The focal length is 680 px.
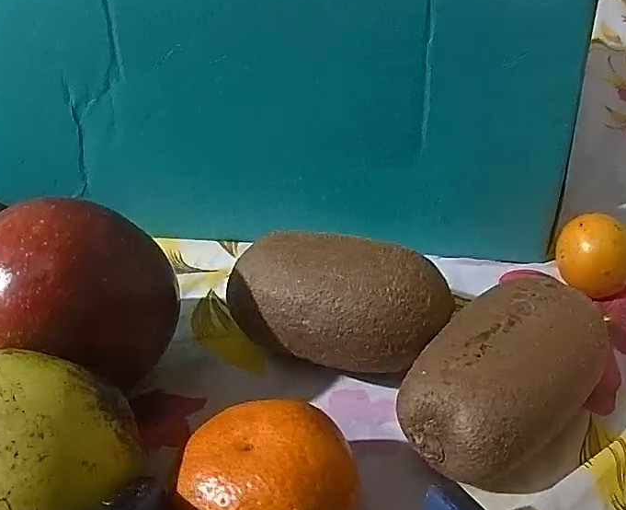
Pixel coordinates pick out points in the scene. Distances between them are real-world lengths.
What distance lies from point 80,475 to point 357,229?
0.477 feet

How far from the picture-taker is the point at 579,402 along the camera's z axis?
0.573ft

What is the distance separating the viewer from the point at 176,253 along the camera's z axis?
0.844 feet

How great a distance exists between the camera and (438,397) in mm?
167

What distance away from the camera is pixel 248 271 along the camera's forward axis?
0.201 m

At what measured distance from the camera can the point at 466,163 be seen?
0.228 metres

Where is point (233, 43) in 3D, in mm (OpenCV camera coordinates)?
(-24, -67, 208)

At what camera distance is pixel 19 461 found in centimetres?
12.5

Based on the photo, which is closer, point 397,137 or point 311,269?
point 311,269

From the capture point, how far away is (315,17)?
0.659ft

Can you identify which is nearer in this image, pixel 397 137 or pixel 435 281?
pixel 435 281

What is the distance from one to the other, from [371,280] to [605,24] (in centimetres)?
40.0

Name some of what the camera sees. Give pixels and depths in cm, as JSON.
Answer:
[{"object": "teal box", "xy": [230, 96], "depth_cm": 22.1}]

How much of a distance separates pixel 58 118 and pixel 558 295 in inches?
6.96

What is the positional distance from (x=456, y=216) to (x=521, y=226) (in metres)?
0.025

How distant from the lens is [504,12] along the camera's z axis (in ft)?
0.636

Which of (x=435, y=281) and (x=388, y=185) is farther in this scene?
(x=388, y=185)

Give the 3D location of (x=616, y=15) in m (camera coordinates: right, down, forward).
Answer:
(0.247, -0.201, 0.500)
